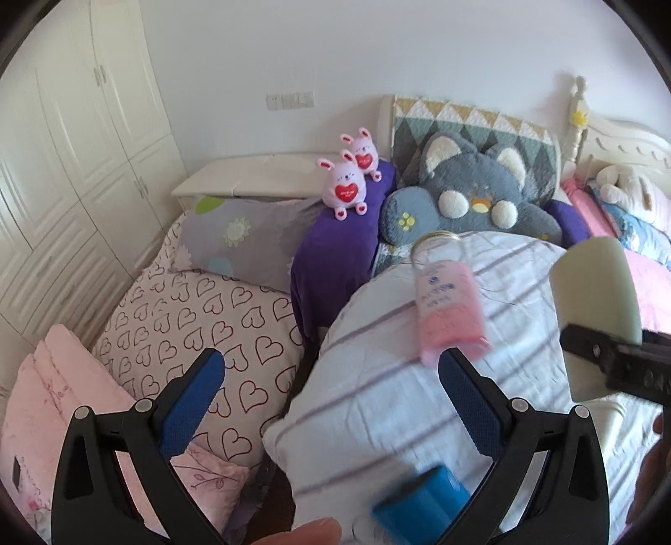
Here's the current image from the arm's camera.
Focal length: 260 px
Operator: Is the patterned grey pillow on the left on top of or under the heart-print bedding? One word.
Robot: On
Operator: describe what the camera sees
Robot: A bedroom with beds, pillows and plush toys, white wardrobes on the left, and dark gripper jaws with blue pads in front of a clear-topped pink container and a blue cylindrical object.
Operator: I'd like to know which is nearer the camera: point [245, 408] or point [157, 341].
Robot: The closer one is point [245, 408].
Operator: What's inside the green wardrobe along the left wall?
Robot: The wardrobe is white, and its doors are shut.
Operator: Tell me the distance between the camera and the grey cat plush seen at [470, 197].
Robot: I'd say 69.9 cm.
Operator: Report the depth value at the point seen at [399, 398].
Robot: That's 20.9 cm.
